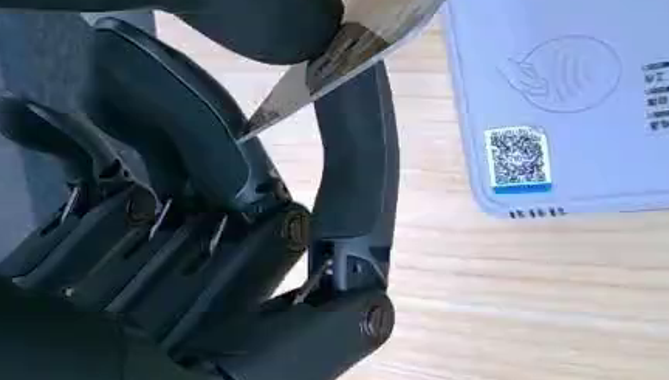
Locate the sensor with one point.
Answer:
(593, 38)

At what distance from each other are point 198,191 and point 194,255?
1.4 cm

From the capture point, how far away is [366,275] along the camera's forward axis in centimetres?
13.4

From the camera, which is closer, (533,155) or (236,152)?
(236,152)

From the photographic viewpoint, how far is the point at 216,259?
13.4 cm

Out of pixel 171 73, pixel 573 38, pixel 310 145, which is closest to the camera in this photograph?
pixel 171 73

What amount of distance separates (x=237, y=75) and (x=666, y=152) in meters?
0.191

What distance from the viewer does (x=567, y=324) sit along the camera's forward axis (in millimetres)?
278

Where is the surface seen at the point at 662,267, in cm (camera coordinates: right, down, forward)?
(12.4, 2.9, 25.3)

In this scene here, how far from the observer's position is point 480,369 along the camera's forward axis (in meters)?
0.304

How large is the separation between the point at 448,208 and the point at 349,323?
0.164m

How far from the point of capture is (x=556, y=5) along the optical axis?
0.735ft

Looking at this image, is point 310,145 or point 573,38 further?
point 310,145

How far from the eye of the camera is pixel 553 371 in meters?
0.288

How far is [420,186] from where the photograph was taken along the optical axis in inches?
11.39

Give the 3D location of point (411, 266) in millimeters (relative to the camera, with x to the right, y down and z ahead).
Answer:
(34, 34, 302)

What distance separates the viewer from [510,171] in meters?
0.245
